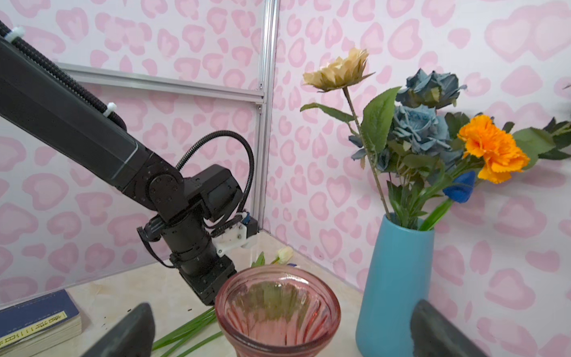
Is point (316, 188) in excess of 940 millimeters from the lens? Return a boolean.

False

How much distance separates the camera from point (151, 123)?

650 millimeters.

I want to know how far point (531, 182) is from the camera.

417 millimeters.

Tell me the distance from the camera to point (297, 256).

724 millimeters.

Which is nearer to the camera, would you say: point (204, 83) or point (120, 354)?

Point (120, 354).

Checking: how far is point (486, 264) from my camera right now?

468 millimeters.

